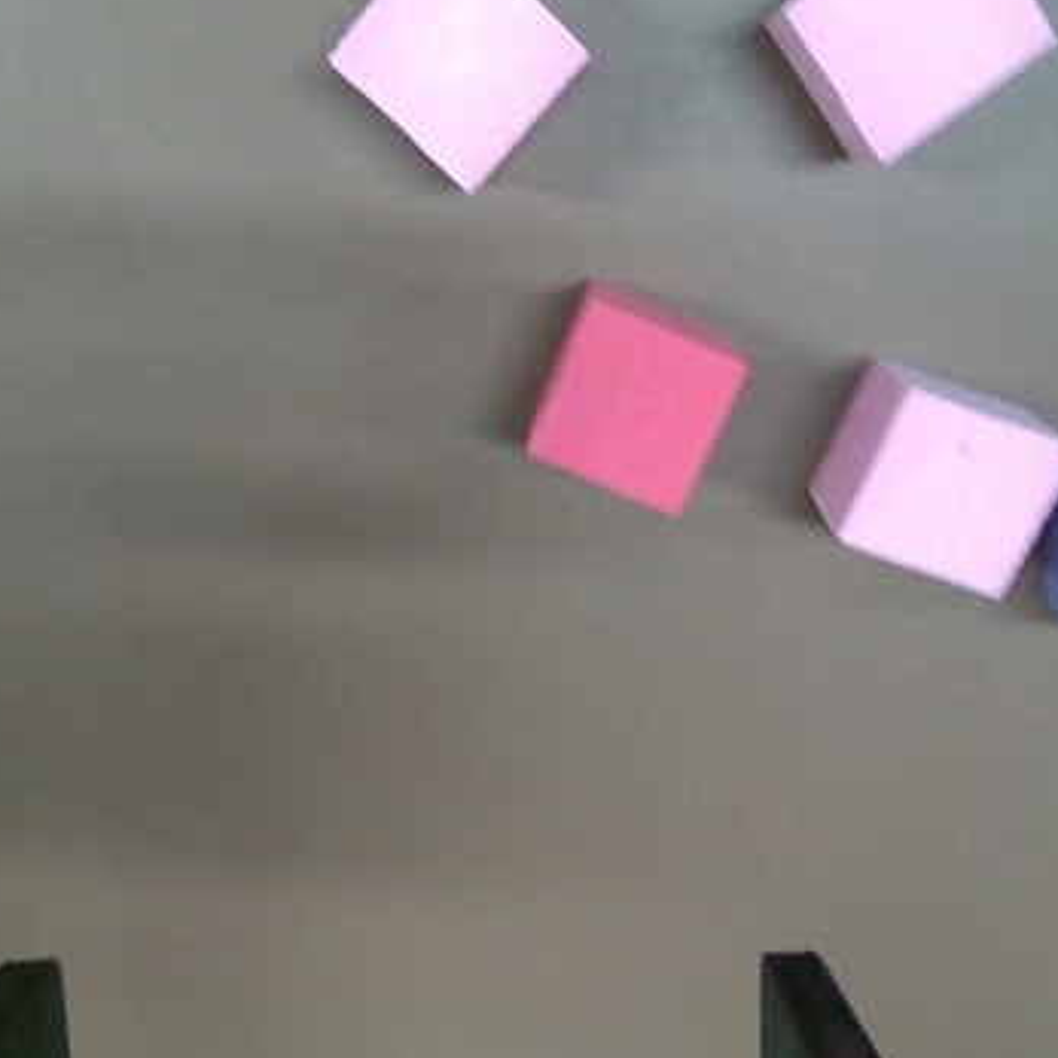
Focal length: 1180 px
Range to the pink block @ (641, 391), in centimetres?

roughly 41.4 centimetres

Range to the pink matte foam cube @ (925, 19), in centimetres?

roughly 36.3 centimetres

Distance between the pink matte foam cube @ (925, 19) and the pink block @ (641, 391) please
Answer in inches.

roughly 5.7 inches

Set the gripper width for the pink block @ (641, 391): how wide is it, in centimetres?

roughly 6.2 centimetres

